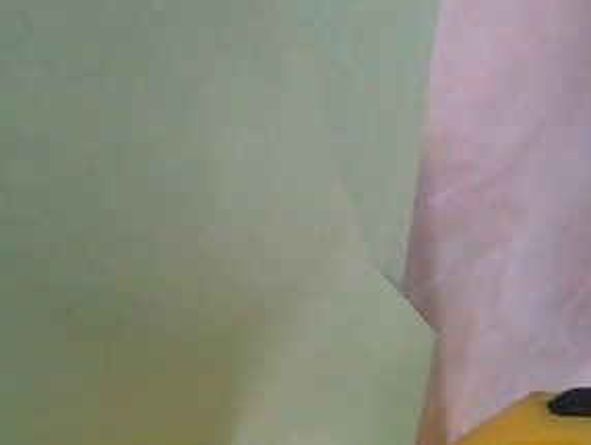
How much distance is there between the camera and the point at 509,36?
0.109 metres

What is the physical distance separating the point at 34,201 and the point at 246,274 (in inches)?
1.07

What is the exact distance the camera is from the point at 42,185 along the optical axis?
64 mm

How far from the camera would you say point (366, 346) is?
106mm

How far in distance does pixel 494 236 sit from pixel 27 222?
0.078 meters

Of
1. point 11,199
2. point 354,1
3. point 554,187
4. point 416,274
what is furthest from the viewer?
point 554,187

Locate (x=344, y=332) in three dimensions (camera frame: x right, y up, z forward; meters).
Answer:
(0.006, -0.013, 0.101)

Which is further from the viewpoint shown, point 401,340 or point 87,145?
point 401,340

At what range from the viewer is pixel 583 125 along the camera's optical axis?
0.133 meters

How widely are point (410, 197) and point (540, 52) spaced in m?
0.031

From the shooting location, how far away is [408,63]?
9.5 cm

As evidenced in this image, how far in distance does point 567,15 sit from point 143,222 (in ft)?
0.246

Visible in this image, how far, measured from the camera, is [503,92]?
11.2 cm

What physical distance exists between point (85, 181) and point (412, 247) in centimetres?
5.2

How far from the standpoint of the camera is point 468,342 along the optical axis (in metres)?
0.127

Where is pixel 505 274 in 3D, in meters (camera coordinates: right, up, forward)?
(0.032, -0.008, 0.129)

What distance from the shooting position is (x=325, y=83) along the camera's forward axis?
0.086 meters

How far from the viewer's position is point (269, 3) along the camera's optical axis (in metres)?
0.076

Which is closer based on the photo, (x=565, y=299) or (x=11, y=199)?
(x=11, y=199)

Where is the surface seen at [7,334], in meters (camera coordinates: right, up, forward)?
(-0.024, -0.009, 0.066)

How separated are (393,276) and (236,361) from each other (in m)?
0.028

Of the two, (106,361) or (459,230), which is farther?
(459,230)

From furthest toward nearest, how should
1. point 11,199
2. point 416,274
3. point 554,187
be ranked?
1. point 554,187
2. point 416,274
3. point 11,199
